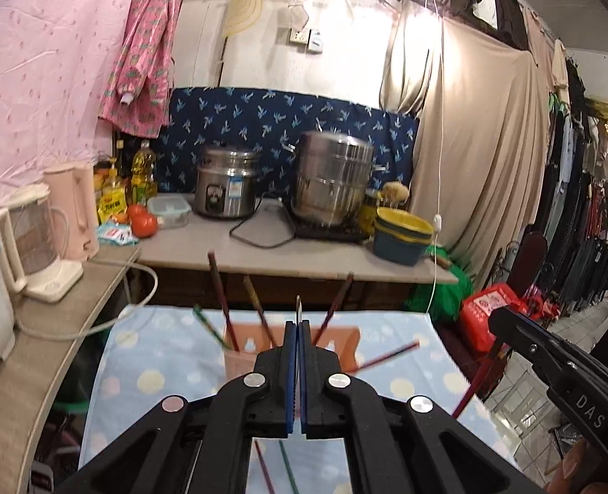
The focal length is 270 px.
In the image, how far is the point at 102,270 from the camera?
1.627ft

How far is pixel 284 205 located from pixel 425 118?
0.766m

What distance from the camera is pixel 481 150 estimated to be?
102.9 centimetres

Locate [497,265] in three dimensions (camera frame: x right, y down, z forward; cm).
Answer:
(104.0, 8.5, 114.5)

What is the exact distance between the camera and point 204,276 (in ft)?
2.629

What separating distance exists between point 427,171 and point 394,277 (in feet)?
2.007

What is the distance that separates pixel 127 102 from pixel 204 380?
973 mm

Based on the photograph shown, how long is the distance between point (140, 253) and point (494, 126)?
1574 mm

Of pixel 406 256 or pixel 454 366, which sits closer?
pixel 454 366

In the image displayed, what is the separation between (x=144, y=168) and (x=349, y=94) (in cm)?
101.5

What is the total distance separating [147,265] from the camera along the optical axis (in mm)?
633

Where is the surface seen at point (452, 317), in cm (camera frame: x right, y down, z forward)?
(65.7, 30.1, 100.3)

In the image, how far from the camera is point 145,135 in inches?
35.69

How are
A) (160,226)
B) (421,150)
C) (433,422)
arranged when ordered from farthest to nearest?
1. (421,150)
2. (160,226)
3. (433,422)

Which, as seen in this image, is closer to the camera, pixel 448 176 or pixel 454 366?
pixel 454 366

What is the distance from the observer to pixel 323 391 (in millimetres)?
74

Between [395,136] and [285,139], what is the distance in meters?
0.520

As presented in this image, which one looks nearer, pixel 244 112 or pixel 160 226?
pixel 160 226

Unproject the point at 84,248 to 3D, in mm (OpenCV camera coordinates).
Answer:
(-550, -4, 495)

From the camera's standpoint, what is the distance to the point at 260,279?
2.702ft

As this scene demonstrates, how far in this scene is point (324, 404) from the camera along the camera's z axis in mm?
69

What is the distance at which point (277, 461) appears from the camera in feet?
0.909

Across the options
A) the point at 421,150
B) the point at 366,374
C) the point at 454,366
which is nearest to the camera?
the point at 366,374
